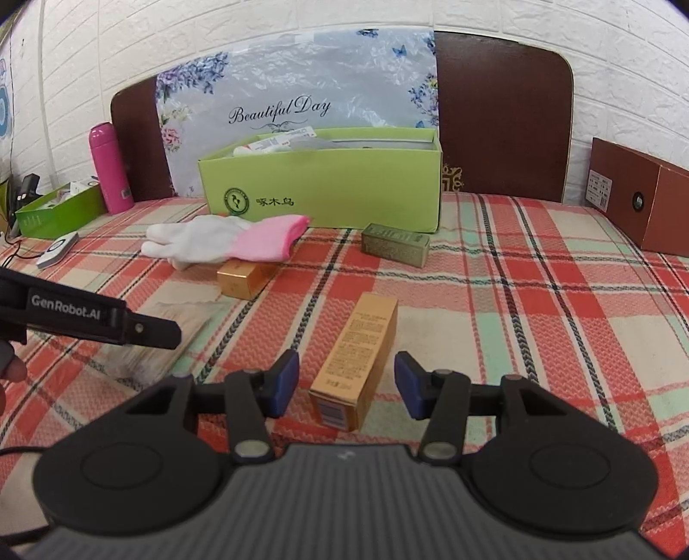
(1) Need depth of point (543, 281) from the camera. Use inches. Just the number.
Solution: 9.8
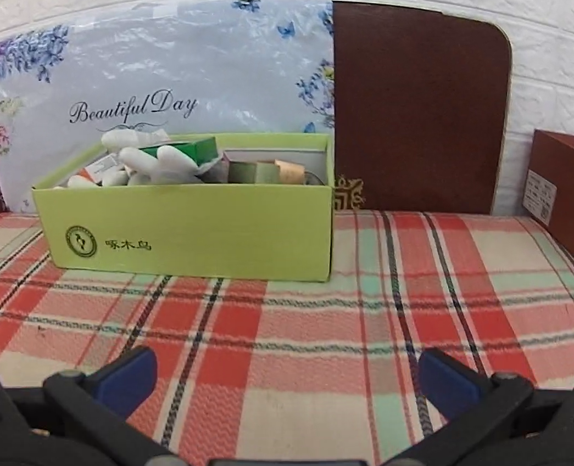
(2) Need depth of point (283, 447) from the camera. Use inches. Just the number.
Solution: 8.2
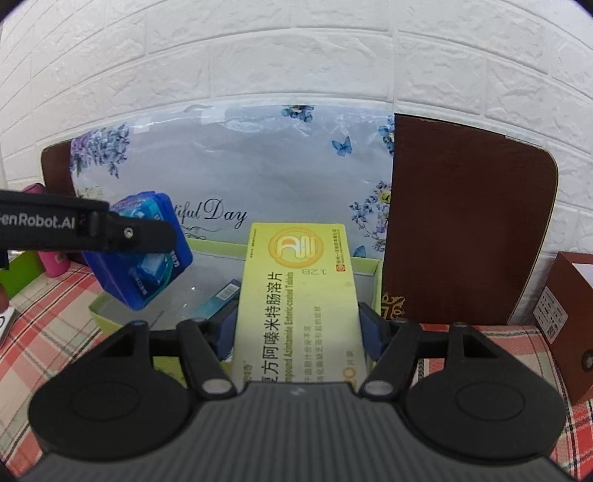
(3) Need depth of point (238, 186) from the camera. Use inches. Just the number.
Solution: 11.6
